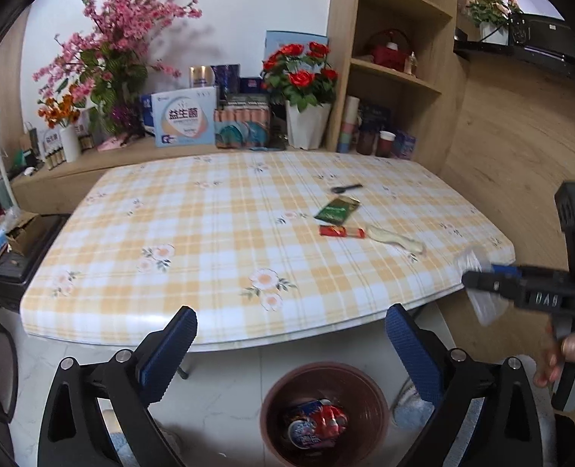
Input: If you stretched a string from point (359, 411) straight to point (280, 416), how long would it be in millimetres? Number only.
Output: 211
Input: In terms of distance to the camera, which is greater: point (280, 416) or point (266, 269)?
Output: point (280, 416)
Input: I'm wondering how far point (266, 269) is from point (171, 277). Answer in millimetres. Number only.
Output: 142
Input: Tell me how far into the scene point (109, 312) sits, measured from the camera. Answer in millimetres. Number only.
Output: 240
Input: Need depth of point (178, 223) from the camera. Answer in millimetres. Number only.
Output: 402
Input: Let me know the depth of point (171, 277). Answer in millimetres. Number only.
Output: 305
